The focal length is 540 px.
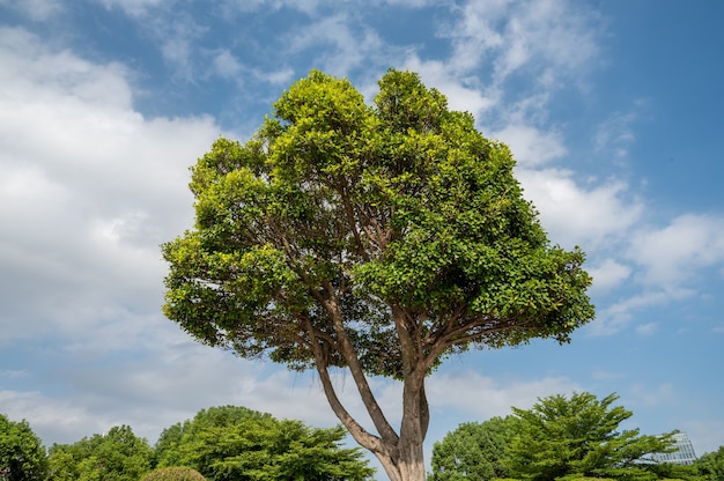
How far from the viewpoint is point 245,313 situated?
47.3ft

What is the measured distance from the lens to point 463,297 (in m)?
12.8

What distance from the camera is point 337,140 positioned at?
43.7 feet

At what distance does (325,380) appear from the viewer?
594 inches

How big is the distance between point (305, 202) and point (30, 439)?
56.9ft

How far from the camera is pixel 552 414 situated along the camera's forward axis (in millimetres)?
24438

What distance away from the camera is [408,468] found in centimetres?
1333

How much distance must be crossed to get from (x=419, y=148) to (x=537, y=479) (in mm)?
16895

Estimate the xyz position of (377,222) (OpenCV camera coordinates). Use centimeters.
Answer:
(41, -47, 1419)

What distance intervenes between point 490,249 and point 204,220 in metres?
7.22

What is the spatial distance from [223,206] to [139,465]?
3660 centimetres

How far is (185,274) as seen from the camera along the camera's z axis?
1401 cm

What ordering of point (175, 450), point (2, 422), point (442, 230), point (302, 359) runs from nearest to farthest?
point (442, 230) → point (302, 359) → point (2, 422) → point (175, 450)

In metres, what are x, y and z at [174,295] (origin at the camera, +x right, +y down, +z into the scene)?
(-4.78, 1.40, 13.85)

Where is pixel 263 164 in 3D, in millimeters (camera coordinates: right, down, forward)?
(-2892, -2215, 15938)

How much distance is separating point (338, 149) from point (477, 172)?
3368mm

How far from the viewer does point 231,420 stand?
43.6 meters

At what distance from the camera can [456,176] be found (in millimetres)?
12805

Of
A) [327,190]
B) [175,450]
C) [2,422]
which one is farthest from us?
[175,450]

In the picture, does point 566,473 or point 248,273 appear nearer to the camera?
point 248,273

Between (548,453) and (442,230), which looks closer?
(442,230)

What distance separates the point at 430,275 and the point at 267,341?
6566mm

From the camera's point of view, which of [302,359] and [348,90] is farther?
[302,359]
